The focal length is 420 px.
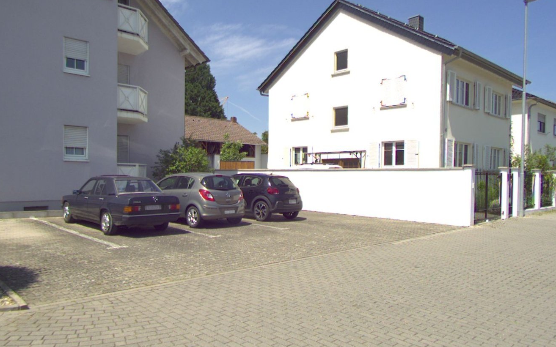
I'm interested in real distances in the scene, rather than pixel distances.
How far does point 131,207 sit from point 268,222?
4697 mm

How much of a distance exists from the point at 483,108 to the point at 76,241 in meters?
20.3

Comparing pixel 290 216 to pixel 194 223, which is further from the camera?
pixel 290 216

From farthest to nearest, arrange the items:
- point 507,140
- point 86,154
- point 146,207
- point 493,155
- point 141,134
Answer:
point 507,140, point 493,155, point 141,134, point 86,154, point 146,207

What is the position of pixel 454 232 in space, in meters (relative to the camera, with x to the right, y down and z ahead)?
(4.65, 1.52, 11.65)

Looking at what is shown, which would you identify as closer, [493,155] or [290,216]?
[290,216]

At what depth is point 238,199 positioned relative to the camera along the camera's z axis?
11797 mm

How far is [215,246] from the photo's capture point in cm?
844

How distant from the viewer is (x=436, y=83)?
19.0 m

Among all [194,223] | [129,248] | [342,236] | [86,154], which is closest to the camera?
[129,248]

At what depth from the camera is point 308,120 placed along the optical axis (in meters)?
23.9

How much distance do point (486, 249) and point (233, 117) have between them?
112ft

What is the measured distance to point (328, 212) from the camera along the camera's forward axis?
16.2 metres

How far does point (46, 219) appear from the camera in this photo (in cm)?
1174

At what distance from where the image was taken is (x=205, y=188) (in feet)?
36.5

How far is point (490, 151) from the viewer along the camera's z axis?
888 inches

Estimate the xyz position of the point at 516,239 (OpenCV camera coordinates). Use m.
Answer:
(5.83, 1.57, 10.96)

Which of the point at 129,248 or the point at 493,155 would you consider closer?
the point at 129,248

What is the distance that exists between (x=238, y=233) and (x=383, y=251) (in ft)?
11.4

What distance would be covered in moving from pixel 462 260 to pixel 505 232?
501 cm

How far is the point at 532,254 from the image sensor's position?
8.89 m

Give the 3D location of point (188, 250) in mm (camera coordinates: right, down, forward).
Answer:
(-1709, 1406, 7823)

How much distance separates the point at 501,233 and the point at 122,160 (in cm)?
1367
